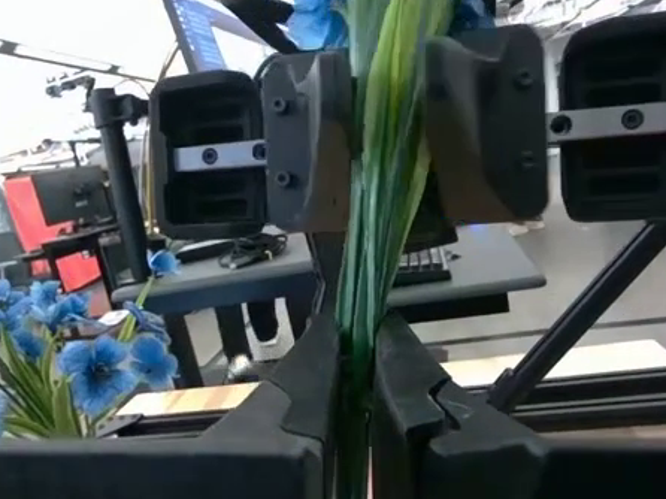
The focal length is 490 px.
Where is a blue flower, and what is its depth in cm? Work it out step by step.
Pixel: (90, 360)
Endpoints: (87, 344), (111, 403)
Span in pixels = √((111 − 87)² + (403 − 344)²) = 64 px
Real span ≈ 2.9 cm
Depth = focal length × real span / span in pixels = 490 × 2.9 / 64 = 22.2 cm
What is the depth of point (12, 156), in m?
4.63
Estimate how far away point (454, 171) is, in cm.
11.8
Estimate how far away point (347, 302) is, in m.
0.10
